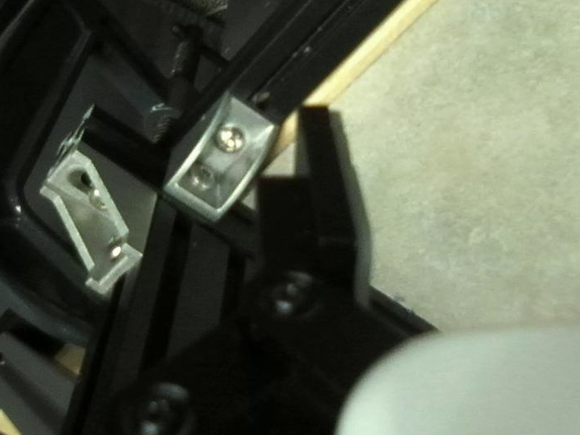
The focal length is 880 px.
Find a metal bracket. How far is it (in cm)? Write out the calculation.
Pixel: (224, 150)
Edge pixels: (185, 206), (254, 109)
Size in pixels = √((254 - 185)² + (206 - 109)²) = 119 px
True size ≈ 3.5 cm
Distance from the camera = focal length × true size / size in pixels = 880 × 3.5 / 119 = 25.9 cm
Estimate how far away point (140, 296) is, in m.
0.23
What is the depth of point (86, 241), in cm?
24.7
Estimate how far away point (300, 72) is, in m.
0.26
